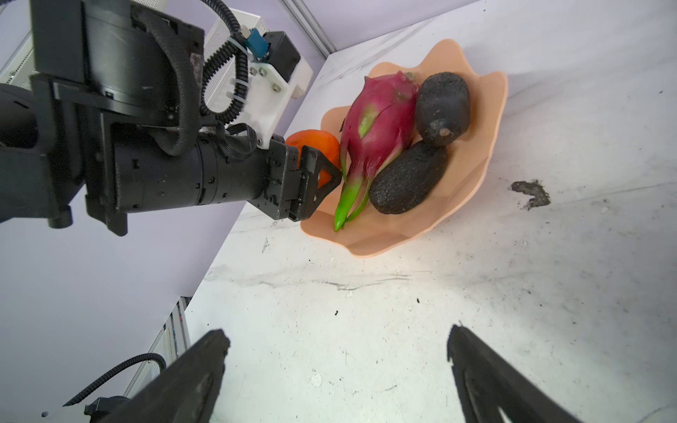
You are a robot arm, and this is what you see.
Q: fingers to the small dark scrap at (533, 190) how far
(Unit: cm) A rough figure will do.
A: approximately 22 cm
